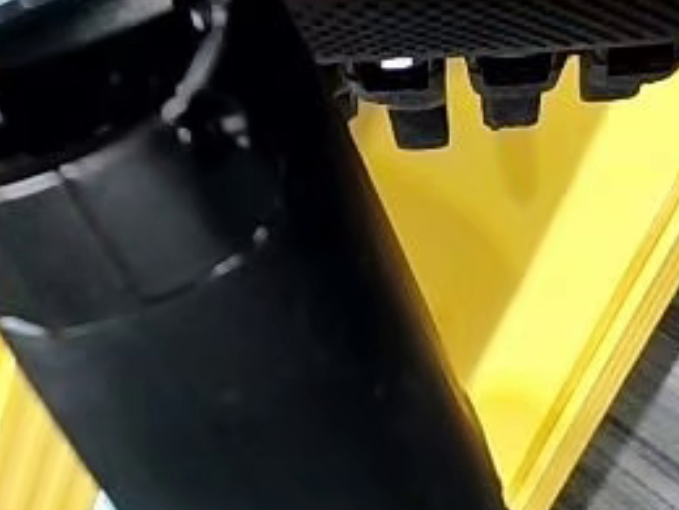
Query: Let me know the depth of the surface at 659,124. [centimetres]
Result: 52 centimetres, roughly.
Query: Let me know the depth of the surface at 578,244. [centimetres]
Result: 56 centimetres, roughly.
Query: Let me know the depth of the surface at 648,346. [centimetres]
Result: 71 centimetres, roughly.
Query: Let me know the depth of the surface at 609,27. [centimetres]
Result: 8 centimetres, roughly.
Query: Let me know the depth of the surface at 489,375. [centimetres]
Result: 61 centimetres, roughly.
Query: Let me know the depth of the surface at 400,268. [centimetres]
Result: 8 centimetres, roughly.
Query: What distance is the surface at 191,506 from the camera at? [centimetres]
Result: It's roughly 7 centimetres from the lens.
